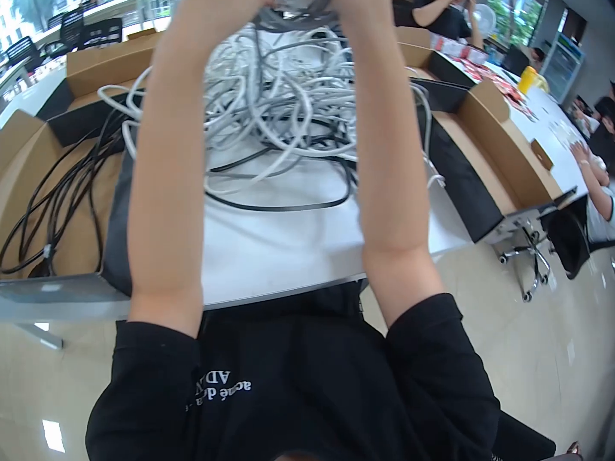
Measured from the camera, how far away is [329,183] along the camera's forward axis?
0.369 metres

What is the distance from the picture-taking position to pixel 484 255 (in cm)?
135.1

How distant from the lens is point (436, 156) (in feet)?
1.359

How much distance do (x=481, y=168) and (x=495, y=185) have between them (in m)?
0.048

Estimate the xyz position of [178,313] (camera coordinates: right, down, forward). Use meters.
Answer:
(-0.109, 0.072, 0.198)

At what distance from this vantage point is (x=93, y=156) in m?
0.278

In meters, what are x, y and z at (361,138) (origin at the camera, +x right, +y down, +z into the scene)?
(0.049, -0.080, 0.220)

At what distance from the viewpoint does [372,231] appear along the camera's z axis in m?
0.267

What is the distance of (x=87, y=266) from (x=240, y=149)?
0.283 metres

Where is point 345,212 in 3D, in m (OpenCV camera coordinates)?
(0.051, -0.024, 0.345)

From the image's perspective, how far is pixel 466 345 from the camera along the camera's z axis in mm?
199

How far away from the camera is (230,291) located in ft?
0.896

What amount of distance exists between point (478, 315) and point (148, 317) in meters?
1.520

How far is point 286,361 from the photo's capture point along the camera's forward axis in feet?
0.708

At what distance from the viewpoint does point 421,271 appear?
0.820ft
